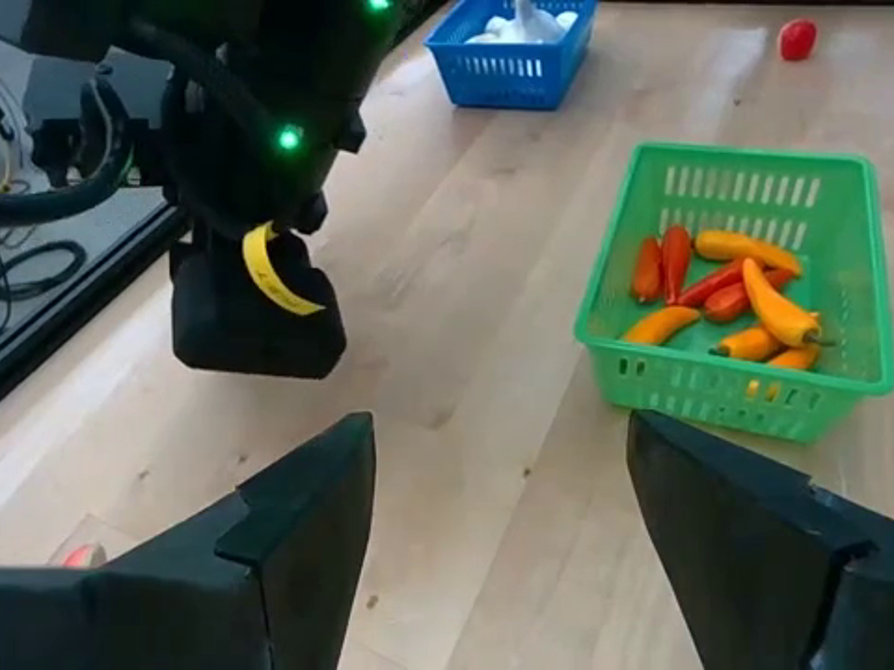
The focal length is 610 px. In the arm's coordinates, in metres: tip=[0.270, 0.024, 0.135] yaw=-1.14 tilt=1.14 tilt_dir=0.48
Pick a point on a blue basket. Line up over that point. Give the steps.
Blue basket: at (514, 54)
Spot straight below the gripper: below the picture
Error right in the picture ≈ 0.034 m
Error up in the picture ≈ 0.408 m
Picture right, in the arm's axes = (cos(yaw), sin(yaw)) = (cos(-1.14), sin(-1.14)) = (0.418, -0.909)
Picture up, in the arm's axes = (-sin(yaw), cos(yaw)) = (0.909, 0.418)
Move = error right × picture right + error up × picture up = 0.034 × (0.418, -0.909) + 0.408 × (0.909, 0.418) = (0.385, 0.140) m
Goal = tip + move = (0.270, 0.024) + (0.385, 0.140) = (0.655, 0.164) m
Distance to move = √(0.385² + 0.140²) = 0.410 m
Already lined up (within 0.02 m)? 0.410 ≥ 0.02, so no
